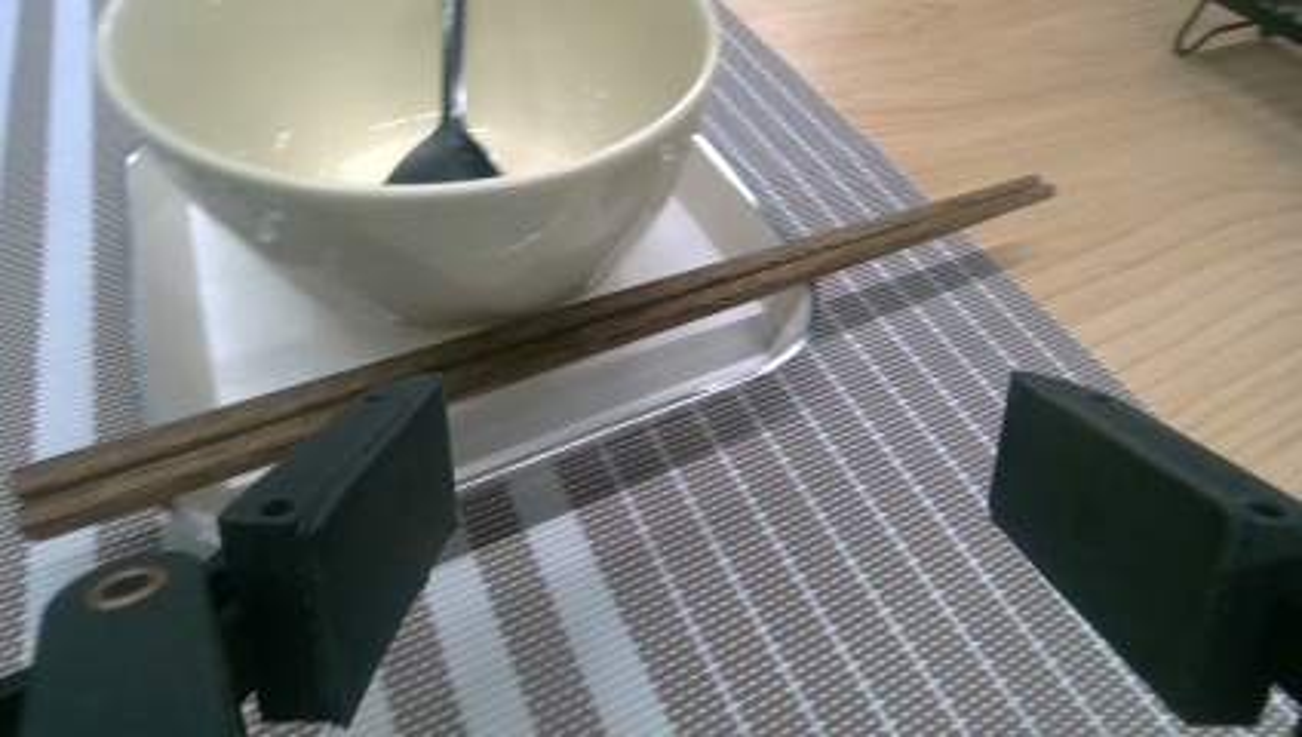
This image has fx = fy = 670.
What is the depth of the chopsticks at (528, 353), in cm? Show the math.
Physical size ≈ 27.0 cm
Edge pixels: (24, 505), (1047, 198)
Size in pixels = √((1047 - 24)² + (505 - 198)²) = 1068 px
Distance = focal length × physical size / size in pixels = 670 × 27.0 / 1068 = 16.9 cm
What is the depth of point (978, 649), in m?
0.14
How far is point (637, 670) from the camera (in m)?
0.13
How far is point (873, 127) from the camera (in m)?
0.25
